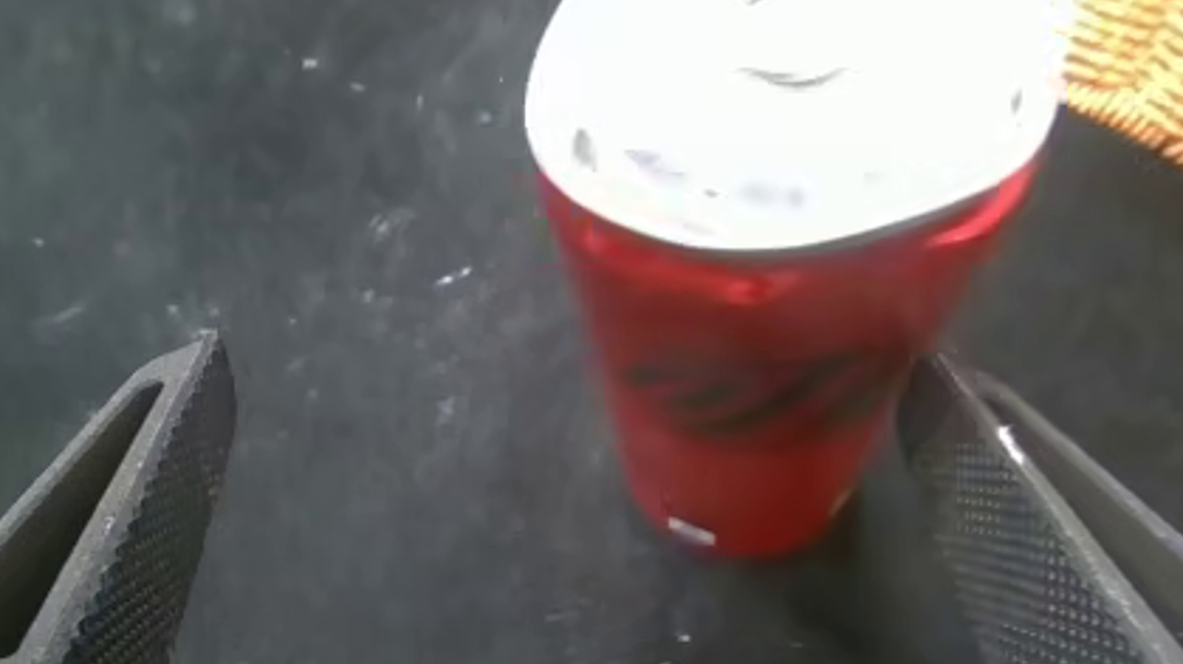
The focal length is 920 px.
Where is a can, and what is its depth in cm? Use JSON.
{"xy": [794, 83], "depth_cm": 9.5}
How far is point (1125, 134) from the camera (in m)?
0.240
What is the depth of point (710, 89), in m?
0.097
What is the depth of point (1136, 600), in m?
0.083
